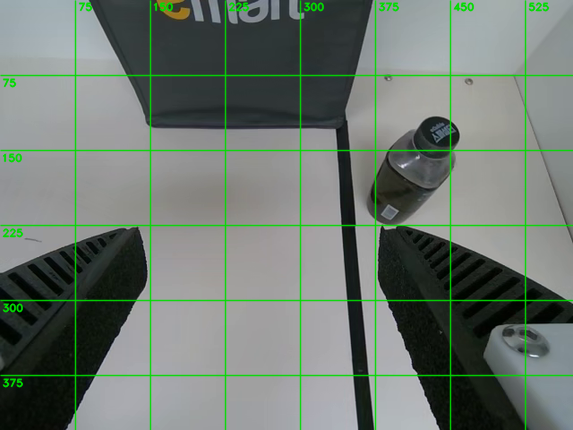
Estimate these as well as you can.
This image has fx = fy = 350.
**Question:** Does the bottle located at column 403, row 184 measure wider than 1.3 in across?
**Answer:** Yes.

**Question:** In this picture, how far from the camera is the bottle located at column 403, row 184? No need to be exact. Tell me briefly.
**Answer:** About 15 in.

